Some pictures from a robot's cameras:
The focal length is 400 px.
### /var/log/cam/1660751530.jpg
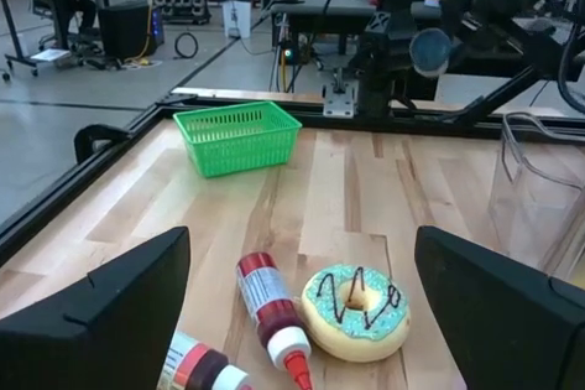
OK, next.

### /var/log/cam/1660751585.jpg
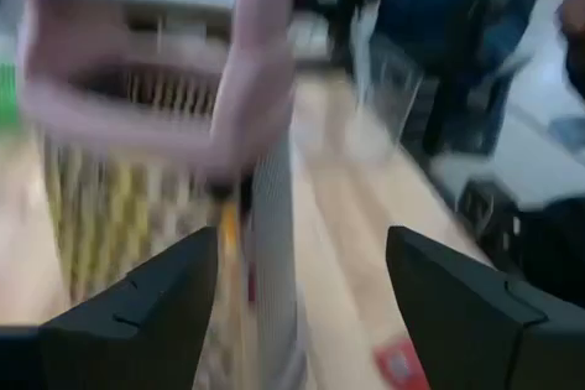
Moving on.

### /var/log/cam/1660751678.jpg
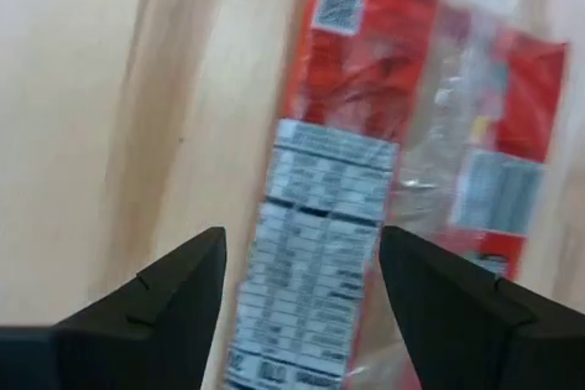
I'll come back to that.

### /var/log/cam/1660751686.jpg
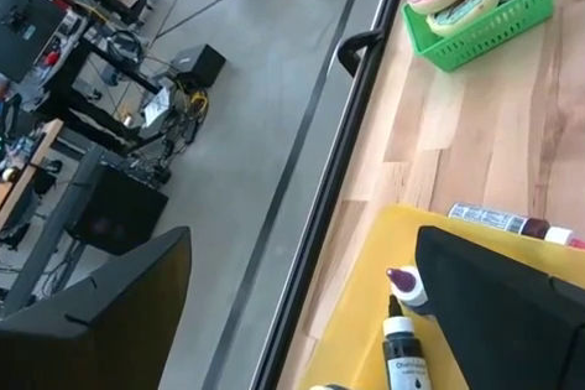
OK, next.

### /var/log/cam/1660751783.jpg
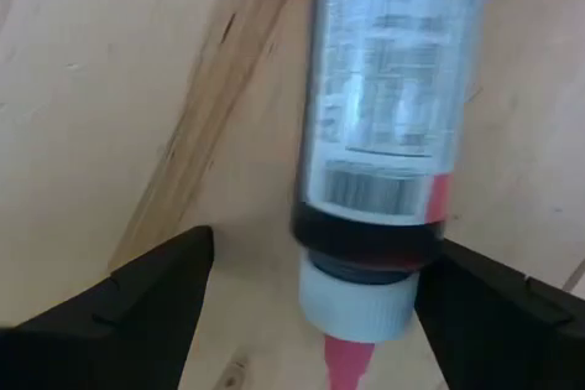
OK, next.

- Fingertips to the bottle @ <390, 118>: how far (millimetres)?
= 48
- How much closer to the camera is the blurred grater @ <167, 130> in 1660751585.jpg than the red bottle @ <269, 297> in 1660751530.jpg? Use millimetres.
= 153
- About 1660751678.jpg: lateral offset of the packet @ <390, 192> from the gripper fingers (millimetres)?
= 32 right
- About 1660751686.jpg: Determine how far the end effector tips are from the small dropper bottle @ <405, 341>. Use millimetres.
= 296
